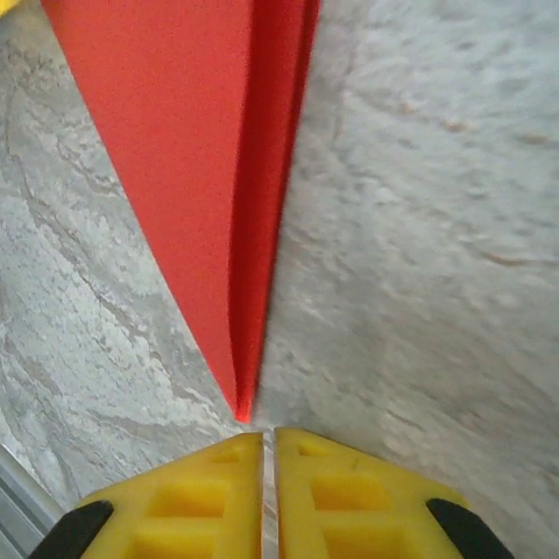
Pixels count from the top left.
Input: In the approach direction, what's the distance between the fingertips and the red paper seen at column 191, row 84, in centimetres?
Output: 2.9 centimetres
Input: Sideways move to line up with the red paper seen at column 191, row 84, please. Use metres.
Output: left 0.015 metres
